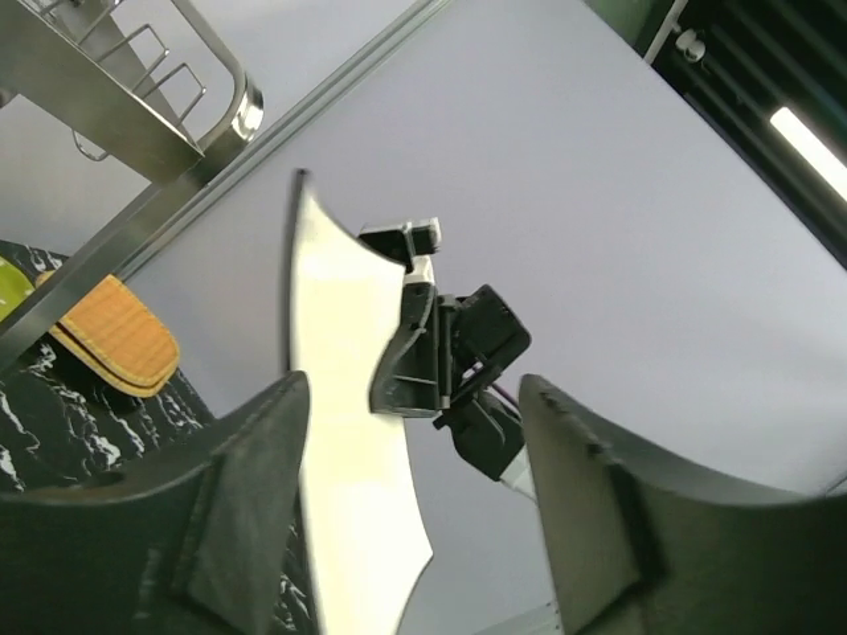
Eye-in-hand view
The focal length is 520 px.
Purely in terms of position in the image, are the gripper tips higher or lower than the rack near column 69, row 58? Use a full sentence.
In the image, the gripper tips appear lower than the rack near column 69, row 58.
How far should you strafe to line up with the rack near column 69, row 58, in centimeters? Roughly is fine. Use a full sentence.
The left-right offset of the rack near column 69, row 58 with respect to the end effector is 15 cm to the left.
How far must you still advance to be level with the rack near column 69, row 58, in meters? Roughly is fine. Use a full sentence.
Only counting the approach direction, the rack near column 69, row 58 is forward of the fingertip plane by 0.14 m.
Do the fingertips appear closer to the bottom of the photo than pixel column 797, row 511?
No.
